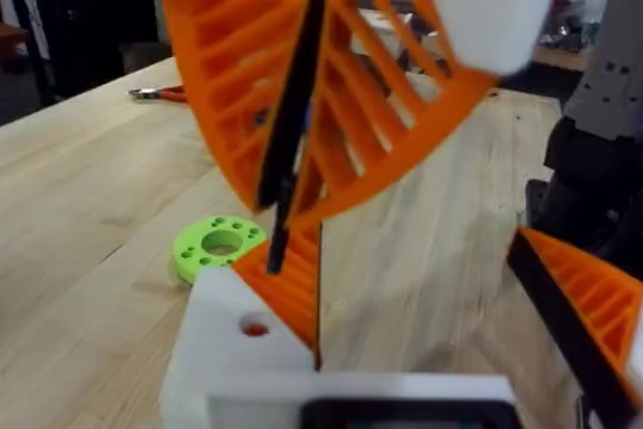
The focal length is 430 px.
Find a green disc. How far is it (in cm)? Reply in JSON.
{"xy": [220, 237], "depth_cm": 42.0}
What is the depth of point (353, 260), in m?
0.427
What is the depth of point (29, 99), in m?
2.801
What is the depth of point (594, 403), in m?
0.140
